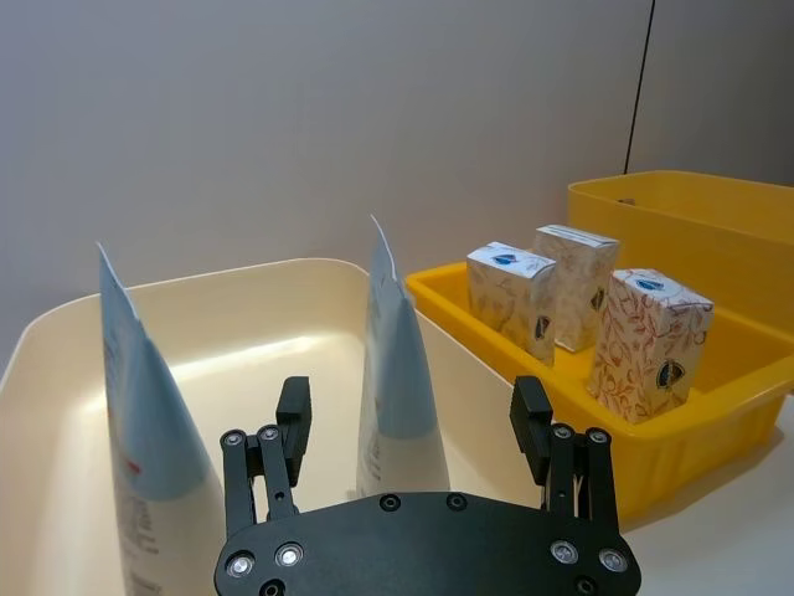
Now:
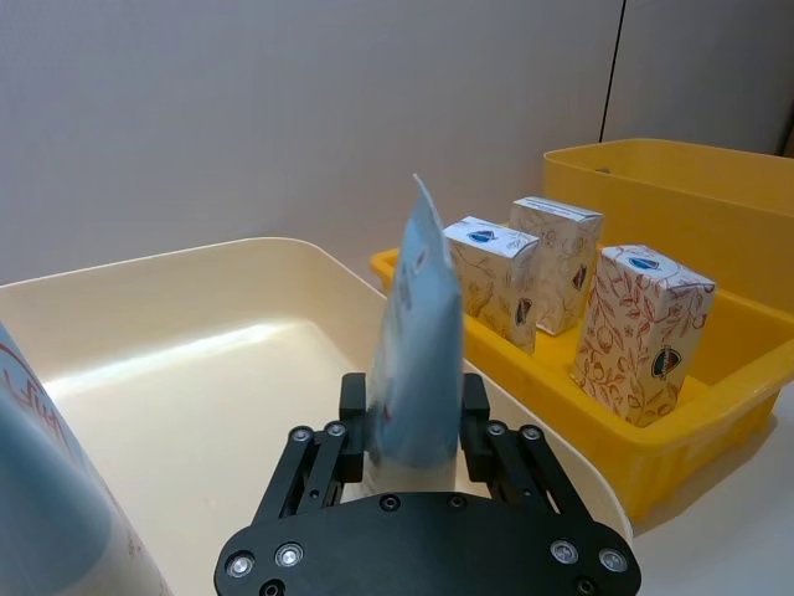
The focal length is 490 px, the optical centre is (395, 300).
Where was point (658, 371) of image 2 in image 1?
[663, 383]
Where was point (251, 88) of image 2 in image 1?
[304, 129]
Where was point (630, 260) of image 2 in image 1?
[638, 281]
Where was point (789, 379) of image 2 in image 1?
[782, 390]
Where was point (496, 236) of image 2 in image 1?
[518, 259]
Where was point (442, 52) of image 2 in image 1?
[472, 95]
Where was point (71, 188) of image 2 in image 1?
[153, 213]
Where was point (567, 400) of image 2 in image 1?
[574, 400]
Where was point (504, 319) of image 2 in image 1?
[524, 334]
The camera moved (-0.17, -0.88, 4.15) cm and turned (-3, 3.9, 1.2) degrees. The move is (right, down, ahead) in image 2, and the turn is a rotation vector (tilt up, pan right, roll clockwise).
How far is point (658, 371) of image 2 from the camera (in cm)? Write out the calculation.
Same point in image 1: (663, 383)
Lens distortion: small
Without the rotation = (663, 383) rotated by (3, -3.9, -1.2) degrees = (621, 349)
Disparity in x = 621 - 658 = -37 px
Pixels from centre = 621 - 395 = 226 px
Depth = (focal length × move right - pixels from centre × move ahead) / disparity = (490 × (-0.17) - 226 × 4.15) / (-37) = (-83.3 - 937.9) / (-37) = -1021.2 / (-37) = 27.6 cm
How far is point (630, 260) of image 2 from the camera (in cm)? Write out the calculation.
Same point in image 1: (638, 281)
Lens distortion: small
Without the rotation = (638, 281) rotated by (3, -3.9, -1.2) degrees = (598, 252)
Disparity in x = 598 - 630 = -32 px
Pixels from centre = 598 - 395 = 203 px
Depth = (focal length × move right - pixels from centre × move ahead) / disparity = (490 × (-0.17) - 203 × 4.15) / (-32) = (-83.3 - 842.45) / (-32) = -925.75 / (-32) = 28.9 cm
